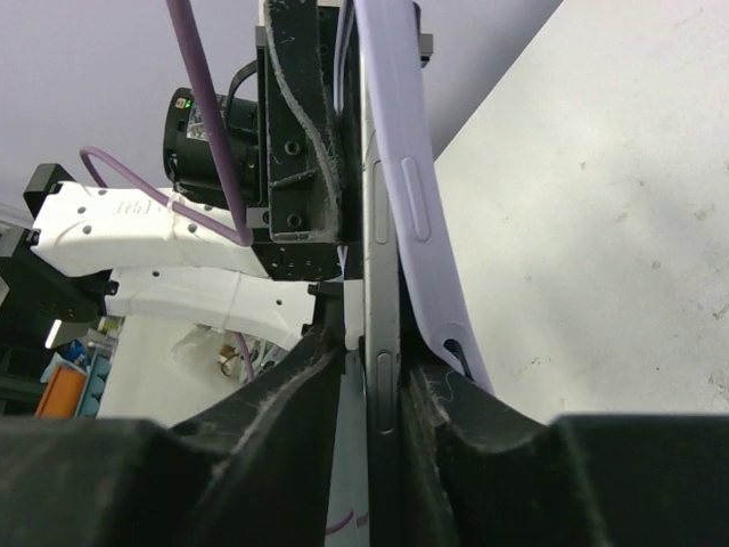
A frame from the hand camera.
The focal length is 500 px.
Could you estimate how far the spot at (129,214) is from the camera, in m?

0.381 m

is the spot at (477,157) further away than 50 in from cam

Nope

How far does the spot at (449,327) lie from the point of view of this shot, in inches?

4.4 in

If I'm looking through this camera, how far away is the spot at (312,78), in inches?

7.3 in

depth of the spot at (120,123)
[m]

0.666 m

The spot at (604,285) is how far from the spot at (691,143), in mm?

129 mm

